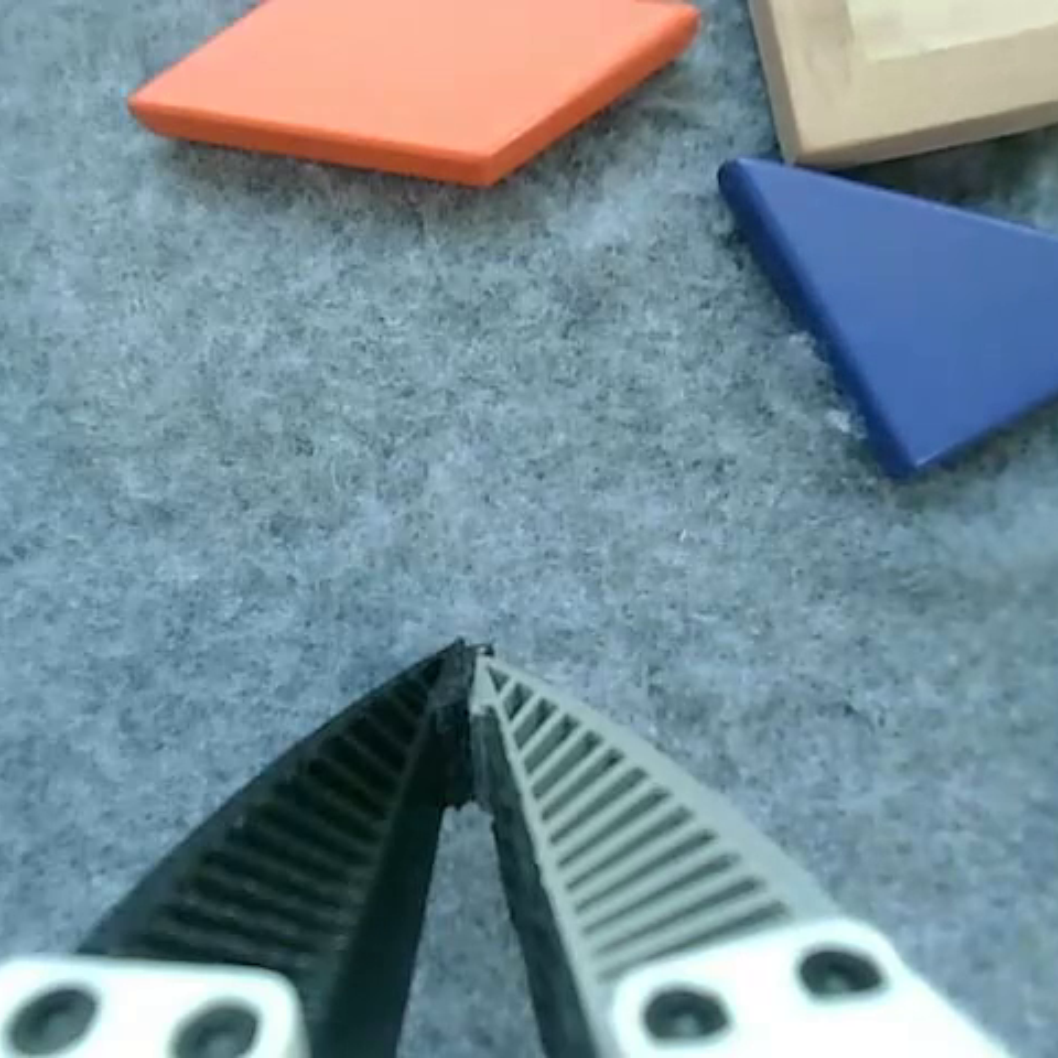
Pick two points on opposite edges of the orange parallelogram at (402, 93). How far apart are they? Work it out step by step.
Physical span ~ 6.3 cm
Opposite edges: (133, 93), (624, 93)
Apparent span = 624 - 133 = 491 px
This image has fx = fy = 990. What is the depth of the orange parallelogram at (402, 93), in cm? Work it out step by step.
Distance = focal length * physical span / apparent span = 990 * 6.3 / 491 = 12.7 cm
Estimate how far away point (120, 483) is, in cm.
13.6
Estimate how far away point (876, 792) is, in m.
0.12
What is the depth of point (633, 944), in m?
0.08
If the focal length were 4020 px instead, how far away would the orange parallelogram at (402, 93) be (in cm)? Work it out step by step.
Distance = focal length * physical span / apparent span = 4020 * 6.3 / 491 = 51.6 cm
